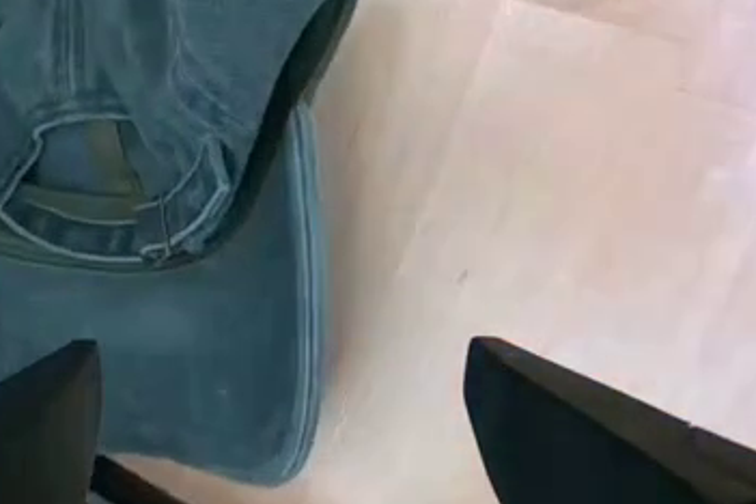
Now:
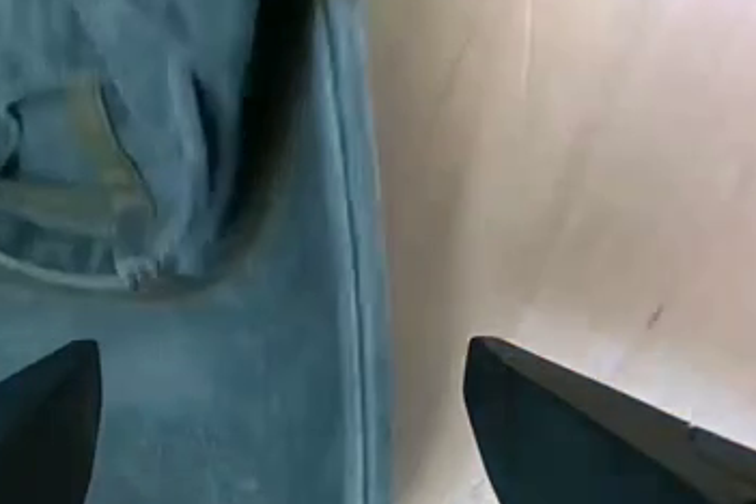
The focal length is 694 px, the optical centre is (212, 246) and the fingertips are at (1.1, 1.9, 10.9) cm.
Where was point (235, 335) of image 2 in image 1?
[218, 291]
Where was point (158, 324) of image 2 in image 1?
[158, 286]
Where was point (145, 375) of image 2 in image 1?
[144, 324]
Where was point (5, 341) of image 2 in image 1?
[39, 303]
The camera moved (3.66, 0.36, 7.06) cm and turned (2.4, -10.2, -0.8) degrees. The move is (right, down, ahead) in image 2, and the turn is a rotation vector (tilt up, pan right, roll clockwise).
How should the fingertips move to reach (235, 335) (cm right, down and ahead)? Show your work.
Same point in image 1: (218, 291)
Lens distortion: small
Without the rotation = (218, 291) rotated by (-2.4, 10.2, 0.8) degrees = (342, 322)
Shift in x = 342 - 235 = 107 px
Pixels from centre = 342 - 212 = 130 px
Depth = (focal length · move right - pixels from centre · move ahead) / shift = (694 · 3.66 - 130 · 7.06) / 107 = (2540.04 - 917.8) / 107 = 1622.24 / 107 = 15.2 cm
Right of the camera = (x - centre x) · depth / focal length = (235 - 212) · 15.2 / 694 = 0.5 cm
Down from the camera = (y - centre y) · depth / focal length = (335 - 246) · 15.2 / 694 = 1.9 cm
Offset = (right, down, depth) - fingertips = (0.5, 1.9, 15.2) - (1.1, 1.9, 10.9) = (-0.6, 0.0, 4.3) cm
Between the fingers? no
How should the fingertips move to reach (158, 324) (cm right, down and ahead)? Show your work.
Same point in image 1: (158, 286)
Lens distortion: small
Without the rotation = (158, 286) rotated by (-2.4, 10.2, 0.8) degrees = (281, 316)
Shift in x = 281 - 158 = 123 px
Pixels from centre = 281 - 212 = 69 px
Depth = (focal length · move right - pixels from centre · move ahead) / shift = (694 · 3.66 - 69 · 7.06) / 123 = (2540.04 - 487.14) / 123 = 2052.9 / 123 = 16.7 cm
Right of the camera = (x - centre x) · depth / focal length = (158 - 212) · 16.7 / 694 = -1.3 cm
Down from the camera = (y - centre y) · depth / focal length = (324 - 246) · 16.7 / 694 = 1.9 cm
Offset = (right, down, depth) - fingertips = (-1.3, 1.9, 16.7) - (1.1, 1.9, 10.9) = (-2.4, 0.0, 5.8) cm
Between the fingers? no
